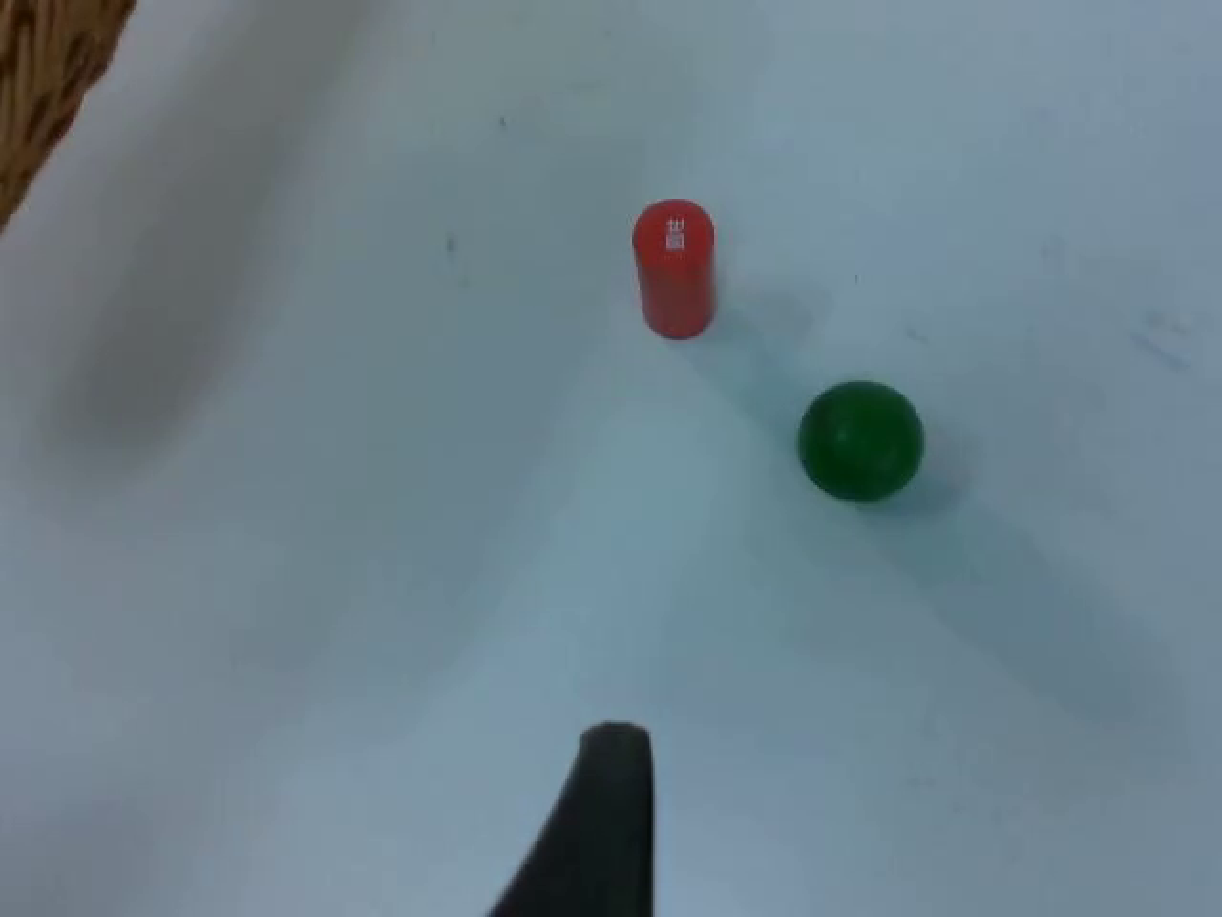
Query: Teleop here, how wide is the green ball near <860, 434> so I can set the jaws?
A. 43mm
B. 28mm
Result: A
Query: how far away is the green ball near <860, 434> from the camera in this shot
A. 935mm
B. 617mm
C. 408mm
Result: C
